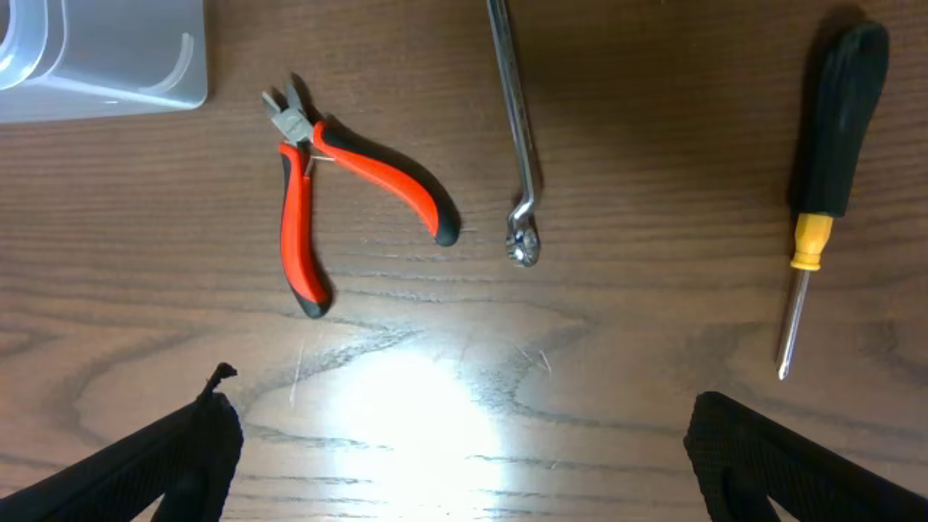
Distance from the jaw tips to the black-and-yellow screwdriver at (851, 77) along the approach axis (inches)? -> 4.9 in
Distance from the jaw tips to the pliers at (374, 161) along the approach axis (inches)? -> 5.3 in
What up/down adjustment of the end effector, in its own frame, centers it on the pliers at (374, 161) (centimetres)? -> up by 2.4 cm
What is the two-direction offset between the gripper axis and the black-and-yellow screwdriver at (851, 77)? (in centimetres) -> right by 15.3 cm; up by 6.0 cm
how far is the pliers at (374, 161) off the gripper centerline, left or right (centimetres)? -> left by 3.8 cm
